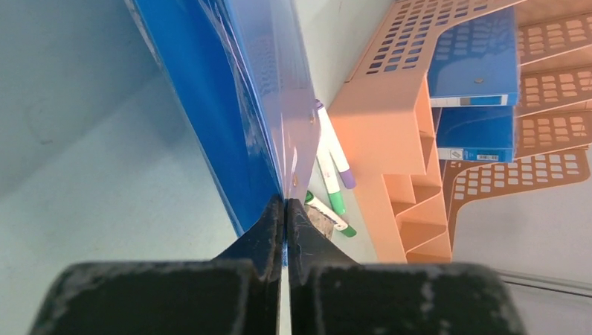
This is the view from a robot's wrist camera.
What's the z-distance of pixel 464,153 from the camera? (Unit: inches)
15.2
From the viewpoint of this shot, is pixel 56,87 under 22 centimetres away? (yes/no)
Yes
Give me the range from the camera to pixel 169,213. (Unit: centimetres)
17.5
